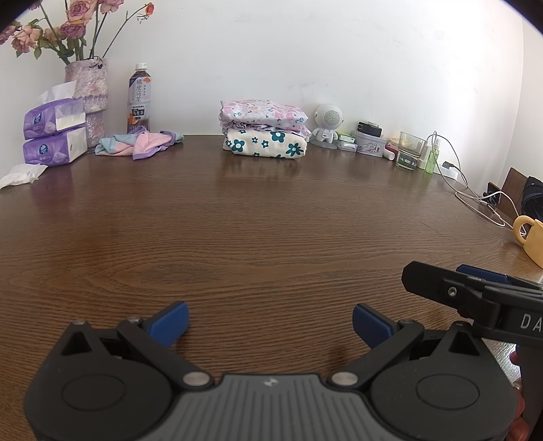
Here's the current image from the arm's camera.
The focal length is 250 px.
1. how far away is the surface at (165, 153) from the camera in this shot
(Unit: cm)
about 45.9 cm
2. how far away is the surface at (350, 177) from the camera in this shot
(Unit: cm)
about 46.5 cm
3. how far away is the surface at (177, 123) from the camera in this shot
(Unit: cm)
about 61.3 cm
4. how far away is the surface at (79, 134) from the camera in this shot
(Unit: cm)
about 39.6 cm
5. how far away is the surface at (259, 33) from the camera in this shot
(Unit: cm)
about 51.0 cm
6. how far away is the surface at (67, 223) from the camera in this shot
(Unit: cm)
about 22.0 cm
